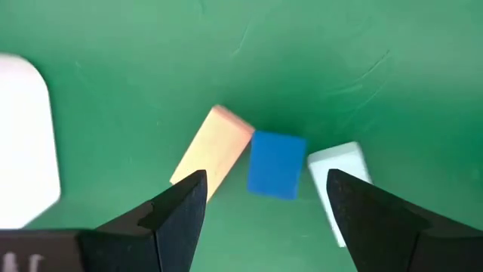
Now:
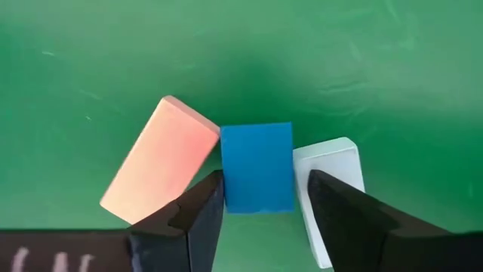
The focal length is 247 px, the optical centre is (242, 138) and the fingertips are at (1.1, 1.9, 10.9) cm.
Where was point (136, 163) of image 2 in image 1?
[193, 155]
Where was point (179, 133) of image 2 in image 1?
[222, 136]
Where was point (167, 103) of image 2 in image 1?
[215, 112]
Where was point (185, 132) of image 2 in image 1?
[226, 135]
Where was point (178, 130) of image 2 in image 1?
[222, 133]
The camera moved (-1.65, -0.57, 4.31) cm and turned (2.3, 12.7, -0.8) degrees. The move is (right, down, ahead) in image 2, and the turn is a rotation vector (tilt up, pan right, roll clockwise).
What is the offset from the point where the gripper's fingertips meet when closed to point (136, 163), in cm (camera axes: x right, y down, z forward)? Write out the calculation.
Same point in image 1: (193, 155)
Lens distortion: small
Corrected for the turn = (193, 155) rotated by (-2.3, -12.7, 0.8) degrees = (132, 166)
Disparity in x = 132 - 136 = -4 px, too small to triangulate
Depth: about 10.2 cm
Right of the camera = (x - centre x) * depth / focal length = (136 - 242) * 10.2 / 247 = -4.4 cm
Down from the camera = (y - centre y) * depth / focal length = (163 - 138) * 10.2 / 247 = 1.0 cm
Offset = (right, down, depth) - fingertips = (-4.4, 1.0, 10.2) - (1.1, 1.9, 10.9) = (-5.5, -0.9, -0.7) cm
Between the fingers? no
